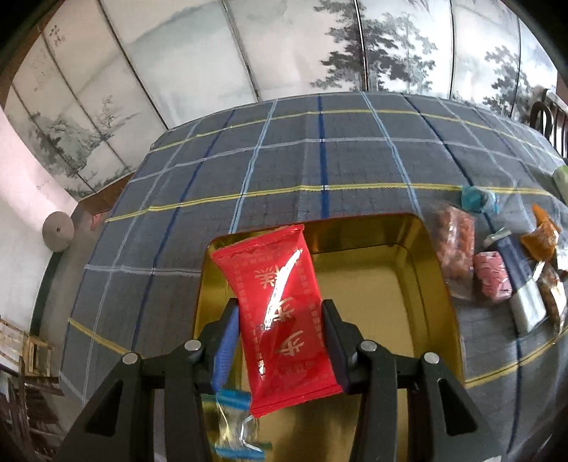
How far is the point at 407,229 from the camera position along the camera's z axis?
156 mm

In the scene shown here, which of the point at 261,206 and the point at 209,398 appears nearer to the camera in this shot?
the point at 209,398

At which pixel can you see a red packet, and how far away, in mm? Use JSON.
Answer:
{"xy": [280, 302], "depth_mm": 108}

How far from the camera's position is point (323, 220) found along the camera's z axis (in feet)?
0.519

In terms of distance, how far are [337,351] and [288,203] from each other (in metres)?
0.191

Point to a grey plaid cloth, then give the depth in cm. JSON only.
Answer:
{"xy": [319, 166], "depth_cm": 26.8}

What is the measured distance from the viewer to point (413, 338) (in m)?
0.141

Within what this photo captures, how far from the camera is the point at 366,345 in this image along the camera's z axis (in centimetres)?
7.3

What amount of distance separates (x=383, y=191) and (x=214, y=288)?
8.04 inches

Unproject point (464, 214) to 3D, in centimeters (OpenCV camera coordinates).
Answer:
(19.3, -3.3, 16.5)

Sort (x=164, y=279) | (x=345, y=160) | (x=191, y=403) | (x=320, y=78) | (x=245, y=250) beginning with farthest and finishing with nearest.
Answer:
(x=320, y=78) → (x=345, y=160) → (x=164, y=279) → (x=245, y=250) → (x=191, y=403)

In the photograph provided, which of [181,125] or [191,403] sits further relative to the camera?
[181,125]

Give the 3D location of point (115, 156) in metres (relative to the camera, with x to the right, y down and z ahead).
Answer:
(-1.080, -0.581, 1.029)

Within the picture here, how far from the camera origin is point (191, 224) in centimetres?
26.5

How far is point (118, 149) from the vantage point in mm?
990

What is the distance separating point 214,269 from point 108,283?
225mm

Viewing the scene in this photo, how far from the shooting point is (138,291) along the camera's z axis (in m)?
0.228

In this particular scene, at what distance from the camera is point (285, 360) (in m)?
0.097

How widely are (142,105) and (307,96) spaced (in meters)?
0.907
